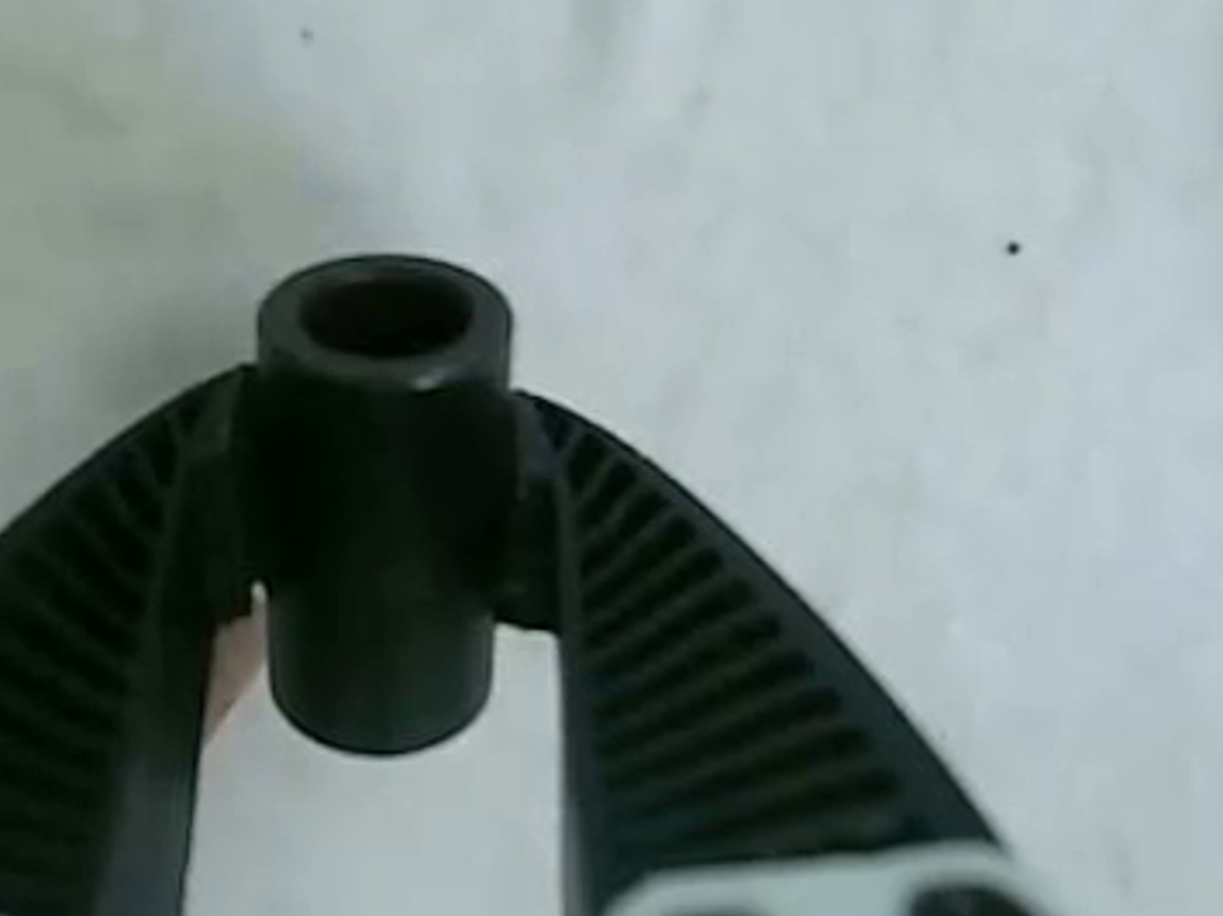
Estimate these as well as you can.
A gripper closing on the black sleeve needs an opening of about 2.1 centimetres.
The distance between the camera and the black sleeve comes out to 11.7 centimetres.
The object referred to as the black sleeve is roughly 4.1 centimetres long.
